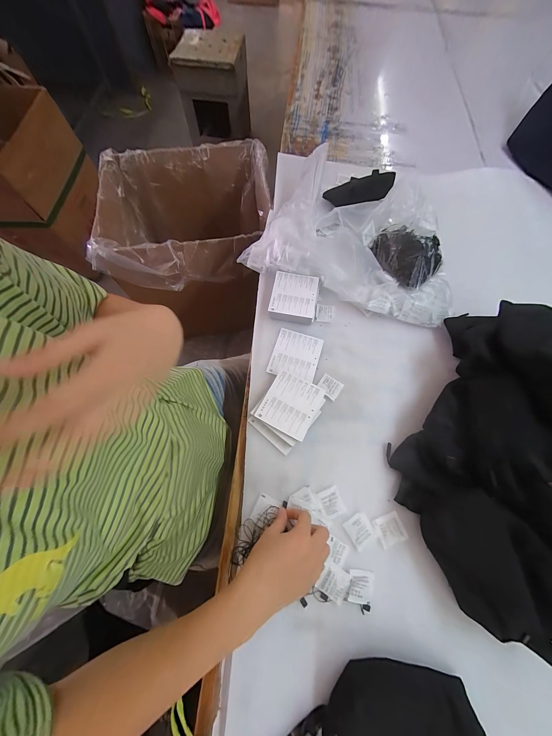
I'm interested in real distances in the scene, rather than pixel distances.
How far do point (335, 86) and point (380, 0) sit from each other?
0.639 metres

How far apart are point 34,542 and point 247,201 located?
1228mm

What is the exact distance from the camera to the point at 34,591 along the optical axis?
0.182 m

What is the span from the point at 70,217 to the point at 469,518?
1997mm

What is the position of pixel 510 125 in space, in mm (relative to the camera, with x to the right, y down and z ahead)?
(1040, -1078, 1076)

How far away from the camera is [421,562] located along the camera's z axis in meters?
0.364

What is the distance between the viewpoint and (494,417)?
1.270 feet

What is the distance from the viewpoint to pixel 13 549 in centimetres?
17.1

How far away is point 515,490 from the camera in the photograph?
12.96 inches

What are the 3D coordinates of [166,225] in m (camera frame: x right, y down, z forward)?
(-0.525, -0.685, 1.163)

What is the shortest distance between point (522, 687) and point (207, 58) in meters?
2.638

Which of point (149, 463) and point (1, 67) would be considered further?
point (1, 67)

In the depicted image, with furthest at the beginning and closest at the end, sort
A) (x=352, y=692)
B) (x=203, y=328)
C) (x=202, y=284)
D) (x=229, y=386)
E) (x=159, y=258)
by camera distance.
(x=203, y=328) > (x=202, y=284) > (x=159, y=258) > (x=229, y=386) > (x=352, y=692)

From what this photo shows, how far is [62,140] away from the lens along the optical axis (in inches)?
41.93

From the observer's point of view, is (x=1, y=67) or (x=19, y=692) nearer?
(x=19, y=692)

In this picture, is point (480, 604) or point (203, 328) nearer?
point (480, 604)

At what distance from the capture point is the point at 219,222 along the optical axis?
1151mm

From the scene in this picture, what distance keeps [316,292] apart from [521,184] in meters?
0.628

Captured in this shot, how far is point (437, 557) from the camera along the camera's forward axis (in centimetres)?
35.9

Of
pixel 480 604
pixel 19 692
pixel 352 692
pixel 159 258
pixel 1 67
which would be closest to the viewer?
pixel 19 692

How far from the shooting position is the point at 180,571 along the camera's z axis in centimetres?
37.9

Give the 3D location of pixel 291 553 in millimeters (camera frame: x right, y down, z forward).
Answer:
(18, 216, 282)

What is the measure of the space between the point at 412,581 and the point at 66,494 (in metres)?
0.460
